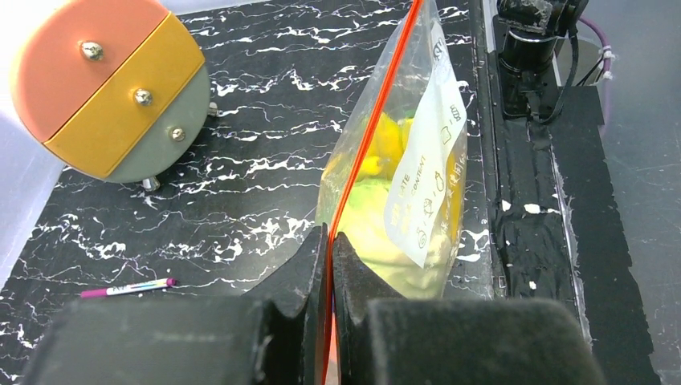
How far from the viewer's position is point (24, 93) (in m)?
0.350

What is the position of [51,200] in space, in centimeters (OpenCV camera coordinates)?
(-48.4, 0.7, 58.7)

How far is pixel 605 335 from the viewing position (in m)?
0.329

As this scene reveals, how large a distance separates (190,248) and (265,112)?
0.788 ft

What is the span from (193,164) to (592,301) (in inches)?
21.42

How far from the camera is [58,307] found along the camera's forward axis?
0.487m

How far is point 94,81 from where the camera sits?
392 millimetres

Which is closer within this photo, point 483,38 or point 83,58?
point 83,58

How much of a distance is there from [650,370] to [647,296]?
0.222 ft

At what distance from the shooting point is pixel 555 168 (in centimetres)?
41.1

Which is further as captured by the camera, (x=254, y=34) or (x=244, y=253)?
(x=254, y=34)

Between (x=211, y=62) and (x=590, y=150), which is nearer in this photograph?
(x=590, y=150)

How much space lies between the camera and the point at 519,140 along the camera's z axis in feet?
1.450

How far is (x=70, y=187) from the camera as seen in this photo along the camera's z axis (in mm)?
590

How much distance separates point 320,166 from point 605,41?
42.4cm

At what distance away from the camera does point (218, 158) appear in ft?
1.775

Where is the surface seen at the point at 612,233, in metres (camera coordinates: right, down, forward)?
(0.297, 0.040, 0.366)
